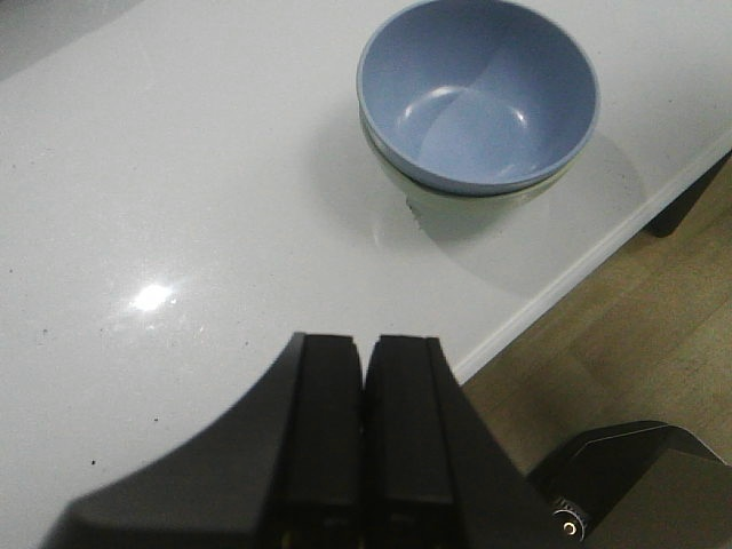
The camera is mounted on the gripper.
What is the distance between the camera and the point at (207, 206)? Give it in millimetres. Around 371 millimetres.
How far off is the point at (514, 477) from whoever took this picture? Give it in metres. The depth is 0.076 metres.
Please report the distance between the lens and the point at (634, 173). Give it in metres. Depth: 0.362 metres.
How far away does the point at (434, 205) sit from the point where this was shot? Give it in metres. Depth: 0.312 metres.
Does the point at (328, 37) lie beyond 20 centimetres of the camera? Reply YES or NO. YES
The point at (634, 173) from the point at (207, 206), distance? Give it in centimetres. The distance is about 27.8 centimetres.
